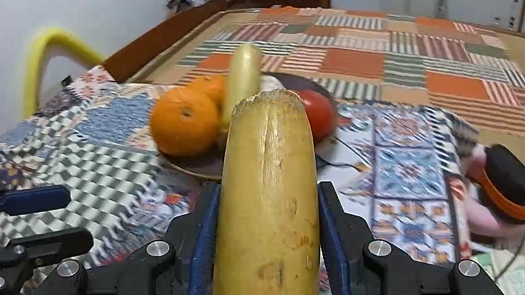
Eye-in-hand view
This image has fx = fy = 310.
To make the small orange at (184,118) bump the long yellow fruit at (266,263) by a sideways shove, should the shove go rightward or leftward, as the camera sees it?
rightward
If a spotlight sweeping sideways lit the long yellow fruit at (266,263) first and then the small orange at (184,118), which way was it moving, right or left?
left
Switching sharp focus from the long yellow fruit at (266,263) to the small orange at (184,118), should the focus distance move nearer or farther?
farther
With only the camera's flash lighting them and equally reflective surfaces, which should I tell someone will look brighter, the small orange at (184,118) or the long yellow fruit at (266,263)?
the long yellow fruit
